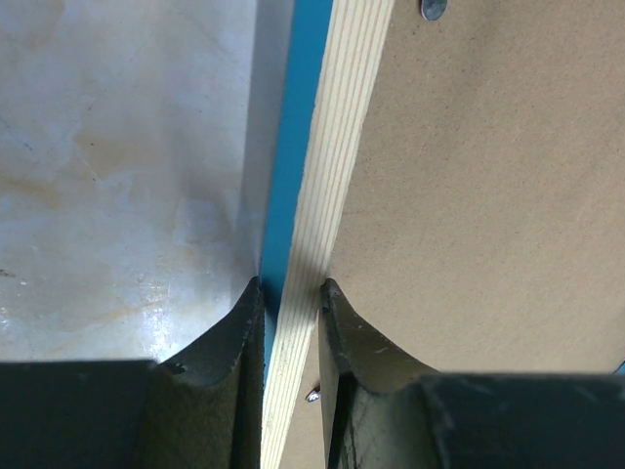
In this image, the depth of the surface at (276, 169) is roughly 0.126 m.
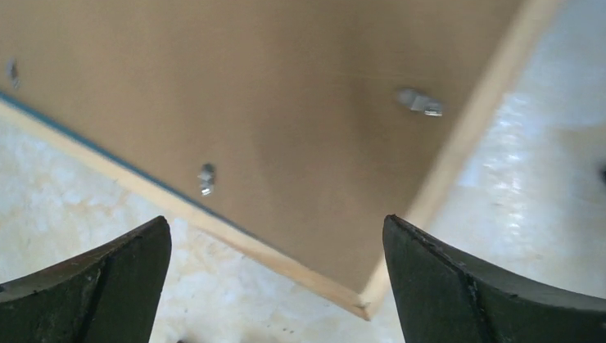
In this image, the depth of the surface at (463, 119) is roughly 0.173 m.
